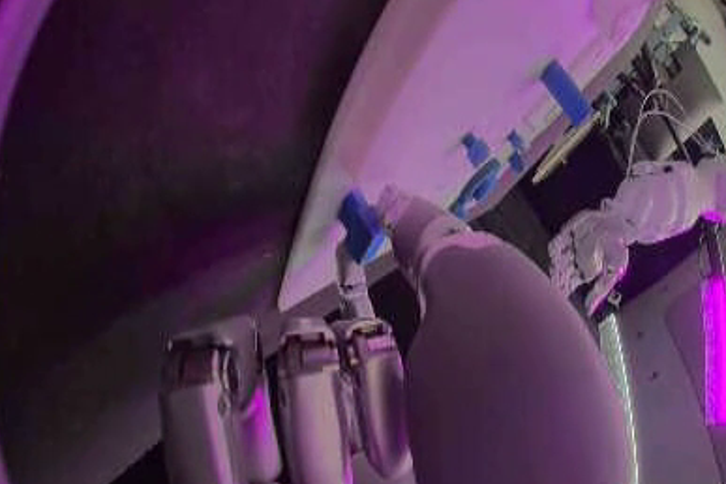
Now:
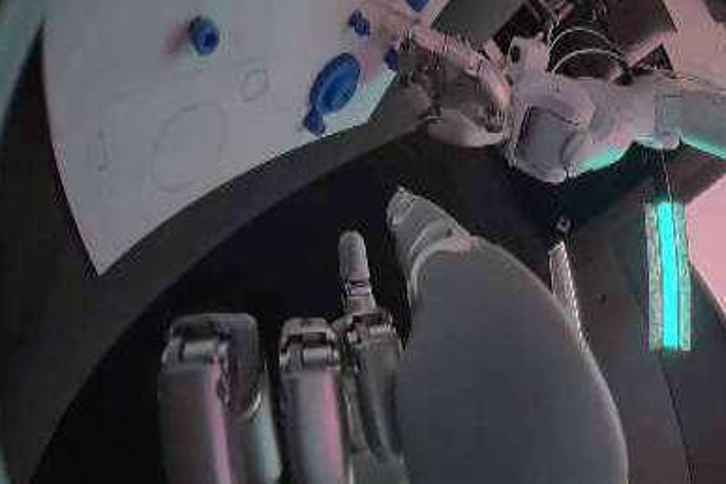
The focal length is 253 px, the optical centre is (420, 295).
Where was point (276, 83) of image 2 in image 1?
[454, 179]
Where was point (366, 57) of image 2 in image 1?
[501, 159]
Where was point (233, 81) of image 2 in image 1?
[439, 175]
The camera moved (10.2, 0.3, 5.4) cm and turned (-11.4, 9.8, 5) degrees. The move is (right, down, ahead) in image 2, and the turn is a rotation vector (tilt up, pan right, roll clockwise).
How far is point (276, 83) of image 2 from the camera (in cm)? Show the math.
Match in image 1: (454, 179)
Lens distortion: too large to triangulate
Depth by eye ≈ 16.0 cm
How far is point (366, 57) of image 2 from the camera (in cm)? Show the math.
Match in image 1: (501, 159)
Lens distortion: too large to triangulate
Depth by eye ≈ 23.6 cm
